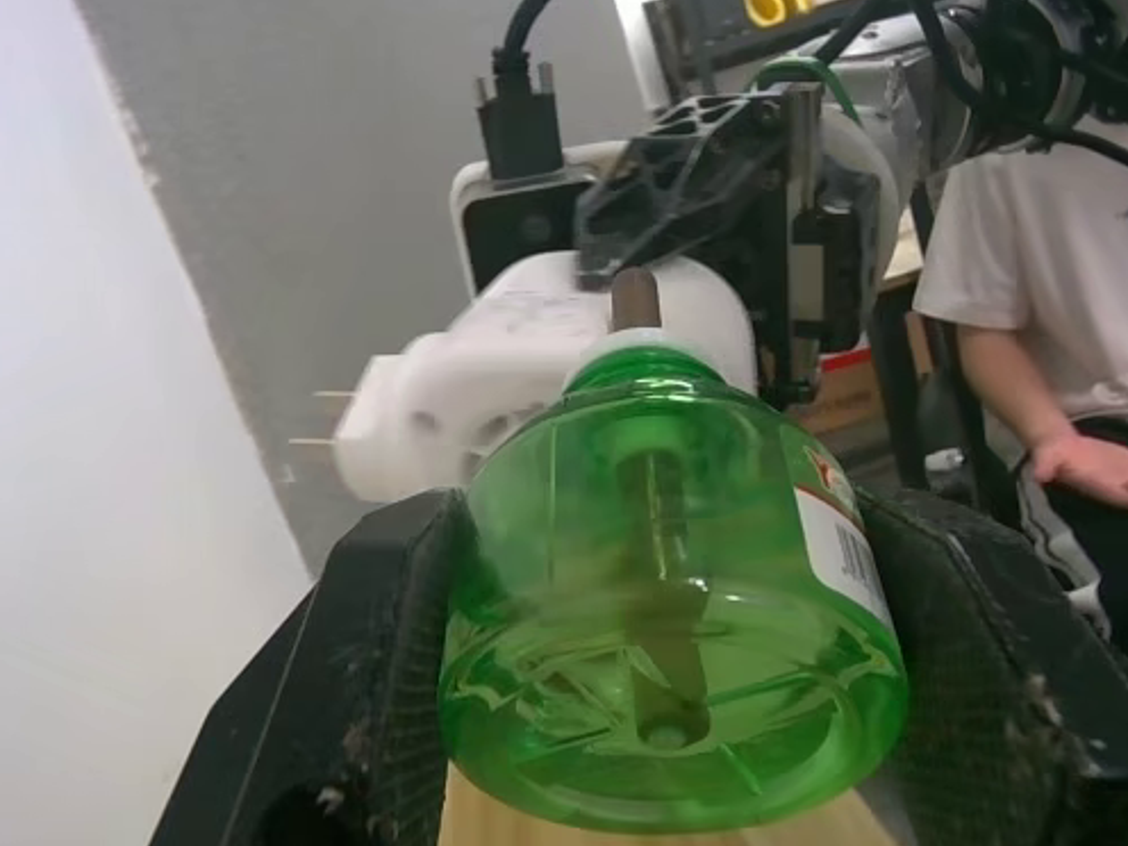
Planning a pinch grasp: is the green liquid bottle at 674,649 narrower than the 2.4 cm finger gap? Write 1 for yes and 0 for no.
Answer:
0
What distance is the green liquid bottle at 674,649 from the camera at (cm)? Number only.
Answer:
7.8
